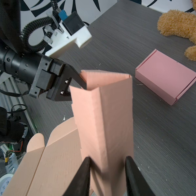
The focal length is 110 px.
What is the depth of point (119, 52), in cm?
46.4
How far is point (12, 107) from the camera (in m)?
0.465
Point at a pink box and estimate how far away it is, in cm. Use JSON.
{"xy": [165, 74], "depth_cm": 33.3}
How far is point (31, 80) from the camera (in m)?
0.192
